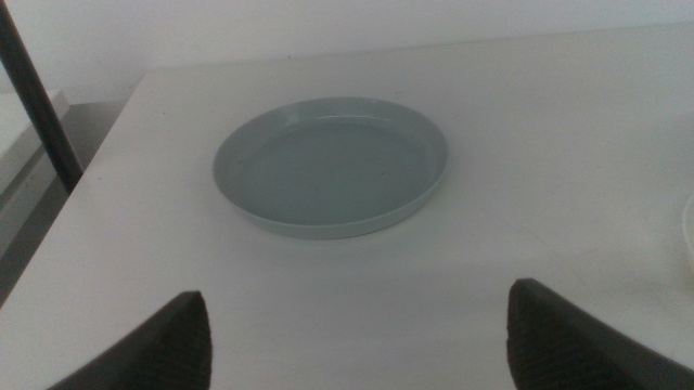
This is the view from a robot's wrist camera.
> When the dark bar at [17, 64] is dragged toward the photo's centre, which side of it leads, left or right?
right
> If the camera had to dodge the dark bar, which way should it dodge, right or left?
right
